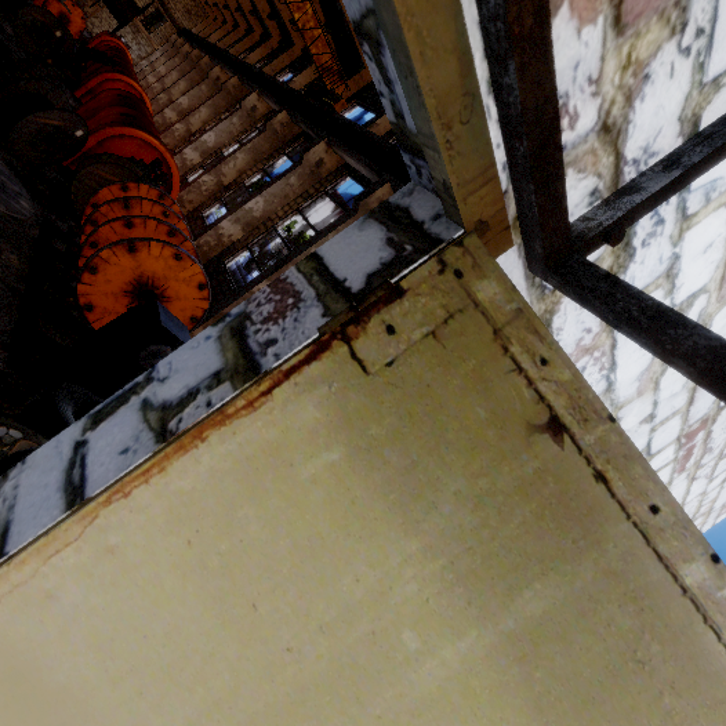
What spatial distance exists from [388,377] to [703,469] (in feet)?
12.6

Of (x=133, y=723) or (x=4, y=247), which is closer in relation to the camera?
(x=133, y=723)

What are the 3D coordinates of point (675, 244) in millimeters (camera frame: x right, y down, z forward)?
(1025, -389, 1456)

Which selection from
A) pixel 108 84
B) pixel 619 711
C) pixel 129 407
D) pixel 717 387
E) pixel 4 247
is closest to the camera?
pixel 717 387

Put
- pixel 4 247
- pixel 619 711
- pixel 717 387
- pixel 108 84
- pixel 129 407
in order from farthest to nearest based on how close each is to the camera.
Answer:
pixel 108 84 > pixel 4 247 > pixel 129 407 > pixel 619 711 > pixel 717 387

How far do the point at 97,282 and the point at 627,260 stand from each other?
7157 mm

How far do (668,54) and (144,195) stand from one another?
9417mm

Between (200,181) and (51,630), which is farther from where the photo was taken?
(200,181)

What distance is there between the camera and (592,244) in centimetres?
115

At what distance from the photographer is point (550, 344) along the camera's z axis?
3.20ft

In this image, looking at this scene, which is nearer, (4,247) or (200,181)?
(4,247)

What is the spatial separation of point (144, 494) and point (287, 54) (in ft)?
93.8

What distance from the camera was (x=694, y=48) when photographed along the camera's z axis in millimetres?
999

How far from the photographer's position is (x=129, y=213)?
25.6 feet

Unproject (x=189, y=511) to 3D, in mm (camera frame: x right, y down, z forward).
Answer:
(-391, 333, 997)

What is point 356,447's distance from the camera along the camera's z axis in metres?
0.99

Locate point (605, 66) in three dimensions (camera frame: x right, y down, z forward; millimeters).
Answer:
(512, -628, 929)

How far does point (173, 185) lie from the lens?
12093 mm

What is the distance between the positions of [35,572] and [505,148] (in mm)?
1412

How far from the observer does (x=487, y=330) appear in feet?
3.22

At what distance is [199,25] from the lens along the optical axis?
137ft

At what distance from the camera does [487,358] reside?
3.21 feet

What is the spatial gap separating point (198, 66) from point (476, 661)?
37152mm
